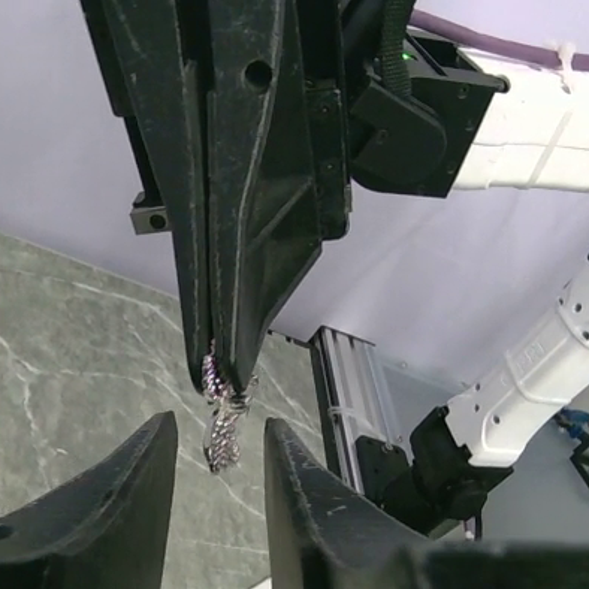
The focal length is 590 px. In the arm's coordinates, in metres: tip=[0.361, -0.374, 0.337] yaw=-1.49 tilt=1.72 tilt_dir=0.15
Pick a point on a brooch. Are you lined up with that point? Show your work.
Brooch: pixel (223, 431)
Going straight down, the gripper lands at: (218, 429)
Error right in the picture ~ 0.001 m
Error up in the picture ~ 0.001 m
Picture right, in the arm's axes = (cos(yaw), sin(yaw)) = (cos(-1.49), sin(-1.49)) = (0.081, -0.997)
Picture up, in the arm's axes = (-sin(yaw), cos(yaw)) = (0.997, 0.081)
Move = error right * picture right + error up * picture up = 0.001 * (0.081, -0.997) + 0.001 * (0.997, 0.081) = (0.001, -0.001) m
New position = tip + move = (0.361, -0.374) + (0.001, -0.001) = (0.362, -0.375) m
Length of the move = sqrt(0.001**2 + (-0.001)**2) = 0.001 m
Lined up (within 0.02 m)? 0.001 < 0.02, so yes
